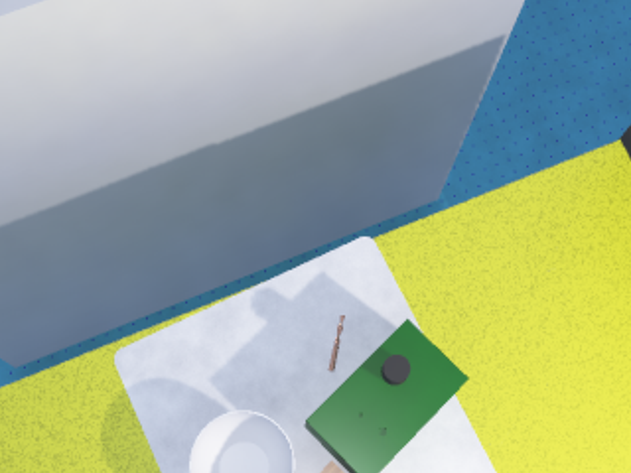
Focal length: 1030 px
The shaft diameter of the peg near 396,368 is 0.03 m.
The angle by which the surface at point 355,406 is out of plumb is 89°.
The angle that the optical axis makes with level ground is 74°.
